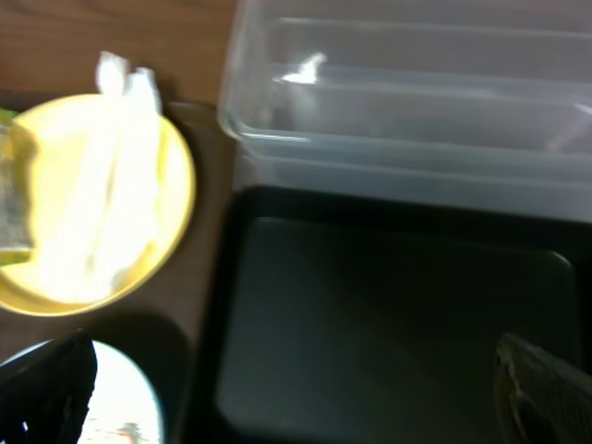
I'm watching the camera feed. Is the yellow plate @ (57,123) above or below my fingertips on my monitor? above
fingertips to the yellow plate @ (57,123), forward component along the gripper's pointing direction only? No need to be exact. 27 centimetres
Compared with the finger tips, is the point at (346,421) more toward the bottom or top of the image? bottom
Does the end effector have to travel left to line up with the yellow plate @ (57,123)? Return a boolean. true
